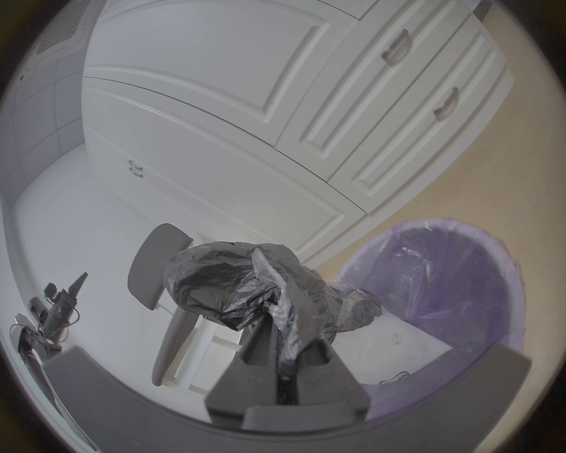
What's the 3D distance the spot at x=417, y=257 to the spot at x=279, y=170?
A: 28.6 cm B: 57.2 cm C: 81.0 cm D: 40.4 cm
D

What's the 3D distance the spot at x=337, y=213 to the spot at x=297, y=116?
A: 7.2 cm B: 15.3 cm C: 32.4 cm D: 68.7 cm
C

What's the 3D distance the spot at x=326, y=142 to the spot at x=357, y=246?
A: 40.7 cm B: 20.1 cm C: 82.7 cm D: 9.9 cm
A

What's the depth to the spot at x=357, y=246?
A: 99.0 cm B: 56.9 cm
B

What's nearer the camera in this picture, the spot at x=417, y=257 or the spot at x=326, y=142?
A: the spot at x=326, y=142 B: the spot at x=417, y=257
B

